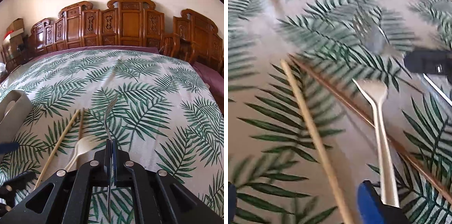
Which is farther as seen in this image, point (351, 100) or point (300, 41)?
point (300, 41)

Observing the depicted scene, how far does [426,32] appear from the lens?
11.62 inches

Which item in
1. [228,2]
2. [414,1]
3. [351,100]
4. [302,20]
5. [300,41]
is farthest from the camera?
[414,1]

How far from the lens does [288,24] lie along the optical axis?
0.869 feet

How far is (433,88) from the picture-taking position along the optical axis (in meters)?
0.220

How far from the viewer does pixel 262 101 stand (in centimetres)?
18.7

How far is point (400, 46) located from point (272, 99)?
0.160m

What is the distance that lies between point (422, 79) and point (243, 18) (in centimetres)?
22.7

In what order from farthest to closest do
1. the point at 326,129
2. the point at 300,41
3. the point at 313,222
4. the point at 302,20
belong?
the point at 302,20 > the point at 300,41 > the point at 326,129 > the point at 313,222

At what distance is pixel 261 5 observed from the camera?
0.964 ft

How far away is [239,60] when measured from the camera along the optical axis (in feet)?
0.710

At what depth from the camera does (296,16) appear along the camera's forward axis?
279 millimetres

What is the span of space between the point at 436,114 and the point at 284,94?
135 mm

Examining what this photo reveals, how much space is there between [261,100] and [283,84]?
25 millimetres

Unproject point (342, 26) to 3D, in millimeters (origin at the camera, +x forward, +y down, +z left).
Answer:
(273, -102, -5)

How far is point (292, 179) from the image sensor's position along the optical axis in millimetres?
149

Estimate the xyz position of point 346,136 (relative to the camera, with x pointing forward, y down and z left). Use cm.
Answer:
(17.6, 1.8, -0.5)

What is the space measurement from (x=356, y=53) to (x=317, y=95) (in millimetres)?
73

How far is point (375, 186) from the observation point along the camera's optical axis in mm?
154

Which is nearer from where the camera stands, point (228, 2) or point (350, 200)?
point (350, 200)

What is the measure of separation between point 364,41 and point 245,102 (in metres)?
0.147

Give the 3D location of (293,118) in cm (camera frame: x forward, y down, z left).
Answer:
(18.0, 0.5, 3.6)

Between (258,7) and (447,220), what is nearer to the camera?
(447,220)
